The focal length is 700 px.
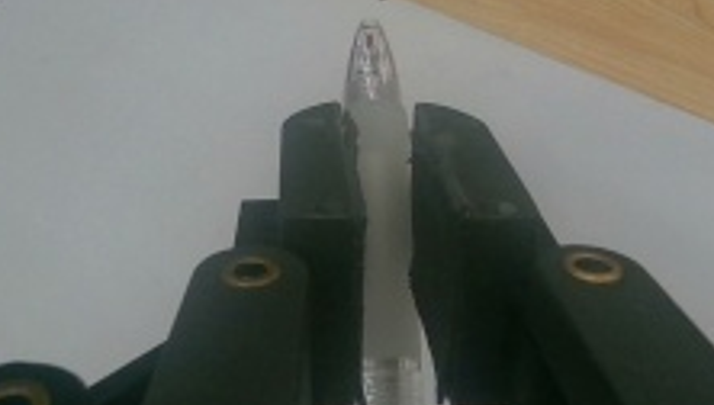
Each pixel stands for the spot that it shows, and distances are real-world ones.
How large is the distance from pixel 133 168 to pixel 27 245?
5.5 centimetres

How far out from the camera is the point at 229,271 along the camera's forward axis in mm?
73

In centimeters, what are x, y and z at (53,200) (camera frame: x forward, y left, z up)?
(30.2, 13.4, 0.1)

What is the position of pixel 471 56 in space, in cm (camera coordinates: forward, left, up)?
(32.1, -5.2, 6.7)

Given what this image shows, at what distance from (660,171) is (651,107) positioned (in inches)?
1.29

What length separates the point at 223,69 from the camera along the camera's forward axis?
0.337 meters

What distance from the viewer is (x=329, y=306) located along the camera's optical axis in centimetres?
8.0

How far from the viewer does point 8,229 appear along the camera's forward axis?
29.5cm

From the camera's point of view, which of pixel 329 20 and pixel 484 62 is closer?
pixel 484 62

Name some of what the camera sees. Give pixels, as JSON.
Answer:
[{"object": "clear pen", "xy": [374, 69]}]

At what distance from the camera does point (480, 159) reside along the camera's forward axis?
0.090 metres

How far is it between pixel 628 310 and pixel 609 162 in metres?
0.226

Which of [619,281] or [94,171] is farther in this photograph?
[94,171]

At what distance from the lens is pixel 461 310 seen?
0.263ft

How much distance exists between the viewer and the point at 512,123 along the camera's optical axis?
11.65 inches

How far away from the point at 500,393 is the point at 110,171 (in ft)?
0.853

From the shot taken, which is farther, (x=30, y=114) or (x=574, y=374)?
(x=30, y=114)

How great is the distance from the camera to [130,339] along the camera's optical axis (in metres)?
0.259
